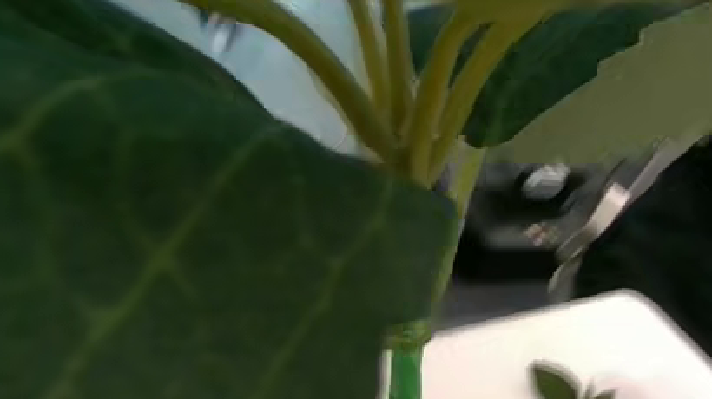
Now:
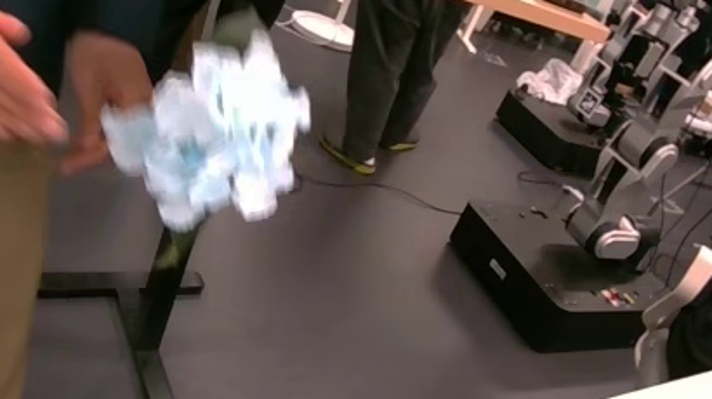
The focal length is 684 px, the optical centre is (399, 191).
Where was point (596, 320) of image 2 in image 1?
[520, 255]
